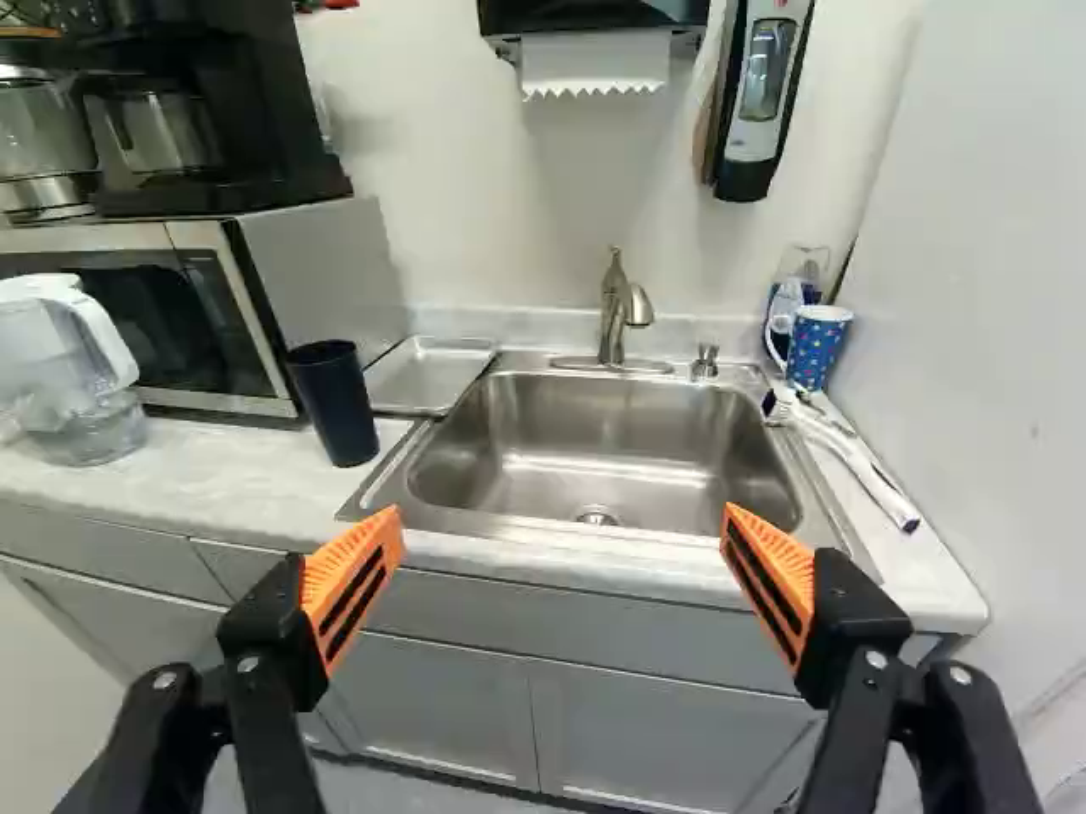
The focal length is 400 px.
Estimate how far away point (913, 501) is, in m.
0.49
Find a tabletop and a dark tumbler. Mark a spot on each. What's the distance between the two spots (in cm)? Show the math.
Tabletop: pixel (257, 485), depth ≈ 54.0 cm
Dark tumbler: pixel (331, 406), depth ≈ 50.7 cm
Difference in the image plane ≈ 16.1 cm
Depth difference = 54.0 - 50.7 = 3.3 cm
Straight-line distance = √(difference in the image plane² + depth difference²) = √(16.1² + 3.3²) = 16.4 cm
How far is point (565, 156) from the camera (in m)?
0.72
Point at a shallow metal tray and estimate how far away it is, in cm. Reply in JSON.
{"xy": [428, 375], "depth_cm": 78.2}
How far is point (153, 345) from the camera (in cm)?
59.6
